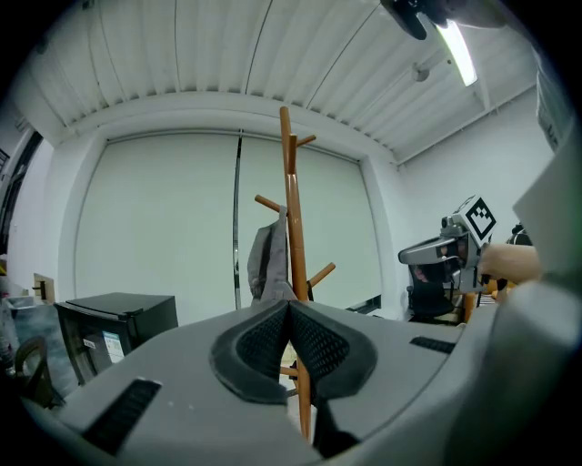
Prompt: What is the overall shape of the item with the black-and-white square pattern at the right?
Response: It is shaped like a cube.

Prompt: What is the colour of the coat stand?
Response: Light brown

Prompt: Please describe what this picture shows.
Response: The picture shows a wide-angle view past a gripper's jaws of a wooden coat stand with a grey cloth hanging from it, in a white room with large pale blinds, a black box-like appliance at the left and another hand-held device at the right.

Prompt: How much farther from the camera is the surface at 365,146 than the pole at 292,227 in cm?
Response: 142 cm more distance.

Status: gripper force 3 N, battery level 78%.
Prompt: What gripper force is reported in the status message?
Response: The reported gripper force is 3 N.

